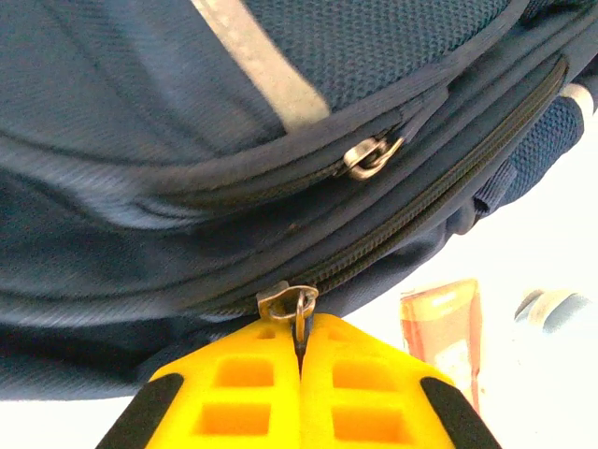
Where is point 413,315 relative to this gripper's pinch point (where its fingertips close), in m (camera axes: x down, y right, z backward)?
(0.034, 0.078, -0.155)

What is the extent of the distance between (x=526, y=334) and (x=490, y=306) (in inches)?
1.30

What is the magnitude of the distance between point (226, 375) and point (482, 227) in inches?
10.81

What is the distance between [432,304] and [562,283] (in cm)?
17.3

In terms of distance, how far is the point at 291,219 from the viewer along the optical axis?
0.287 feet

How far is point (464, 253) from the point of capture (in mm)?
281

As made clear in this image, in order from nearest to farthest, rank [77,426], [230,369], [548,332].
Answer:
1. [230,369]
2. [77,426]
3. [548,332]

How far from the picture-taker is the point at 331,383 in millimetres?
62

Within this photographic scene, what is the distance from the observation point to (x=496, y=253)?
29.8cm

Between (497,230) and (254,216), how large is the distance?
0.902ft

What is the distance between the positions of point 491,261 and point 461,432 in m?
0.28

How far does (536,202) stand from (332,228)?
31.3 cm

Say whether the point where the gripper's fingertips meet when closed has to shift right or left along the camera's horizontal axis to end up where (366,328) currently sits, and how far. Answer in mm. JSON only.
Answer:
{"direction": "right", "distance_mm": 44}

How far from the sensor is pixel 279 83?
0.254 feet

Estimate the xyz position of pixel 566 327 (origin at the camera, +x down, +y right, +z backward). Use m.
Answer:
(0.080, 0.206, -0.277)

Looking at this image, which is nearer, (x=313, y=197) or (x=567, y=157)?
(x=313, y=197)

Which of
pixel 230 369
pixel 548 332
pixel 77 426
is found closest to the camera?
pixel 230 369

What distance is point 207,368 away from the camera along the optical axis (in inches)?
2.64

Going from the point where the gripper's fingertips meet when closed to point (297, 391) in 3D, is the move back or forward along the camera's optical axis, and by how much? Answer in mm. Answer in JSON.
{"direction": "back", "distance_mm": 34}

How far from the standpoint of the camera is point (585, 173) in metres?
0.36

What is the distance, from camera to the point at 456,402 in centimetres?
5.7

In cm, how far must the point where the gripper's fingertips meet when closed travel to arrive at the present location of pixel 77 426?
14.1

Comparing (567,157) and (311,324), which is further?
(567,157)

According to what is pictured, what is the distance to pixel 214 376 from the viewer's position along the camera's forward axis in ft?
0.22

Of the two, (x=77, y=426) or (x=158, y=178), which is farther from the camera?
(x=77, y=426)

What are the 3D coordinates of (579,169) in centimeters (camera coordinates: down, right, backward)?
(-5.2, 27.6, -35.5)

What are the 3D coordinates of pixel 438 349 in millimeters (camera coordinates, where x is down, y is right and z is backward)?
(89, 100, -257)
